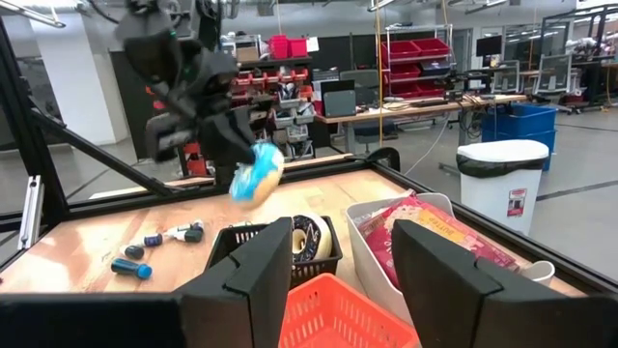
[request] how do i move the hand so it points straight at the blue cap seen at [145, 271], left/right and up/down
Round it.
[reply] Left by 23 cm / down by 21 cm.
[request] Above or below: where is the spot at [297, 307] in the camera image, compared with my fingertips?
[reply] Below.
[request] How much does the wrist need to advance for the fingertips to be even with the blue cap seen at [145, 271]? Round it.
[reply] 25 cm.
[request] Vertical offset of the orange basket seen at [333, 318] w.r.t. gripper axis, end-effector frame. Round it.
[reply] Down by 17 cm.
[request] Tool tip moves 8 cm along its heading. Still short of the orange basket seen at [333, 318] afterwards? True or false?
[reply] True.
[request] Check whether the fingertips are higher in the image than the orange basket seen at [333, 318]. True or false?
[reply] True.
